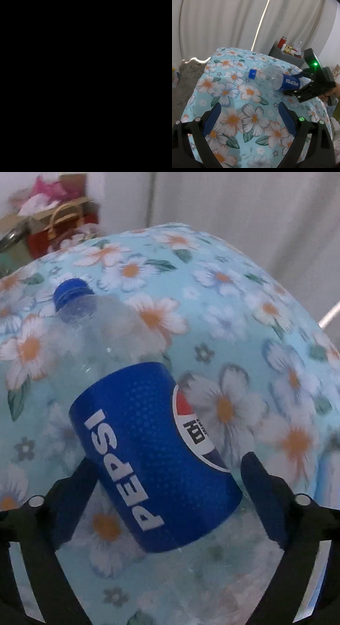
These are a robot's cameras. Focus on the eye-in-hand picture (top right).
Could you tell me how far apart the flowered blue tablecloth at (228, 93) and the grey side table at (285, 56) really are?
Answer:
The distance separating the flowered blue tablecloth at (228, 93) and the grey side table at (285, 56) is roughly 95.5 centimeters.
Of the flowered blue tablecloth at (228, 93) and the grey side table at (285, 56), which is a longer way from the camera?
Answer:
Of the flowered blue tablecloth at (228, 93) and the grey side table at (285, 56), the camera is farther from the grey side table.
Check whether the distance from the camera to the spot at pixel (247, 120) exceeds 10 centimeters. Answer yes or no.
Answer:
yes
